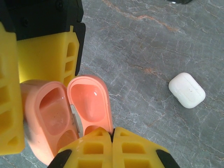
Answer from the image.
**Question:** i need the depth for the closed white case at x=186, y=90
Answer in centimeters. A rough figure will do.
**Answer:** 23 centimeters.

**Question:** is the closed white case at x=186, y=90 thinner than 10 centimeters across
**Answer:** Yep.

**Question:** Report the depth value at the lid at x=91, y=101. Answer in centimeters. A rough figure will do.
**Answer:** 8 centimeters.

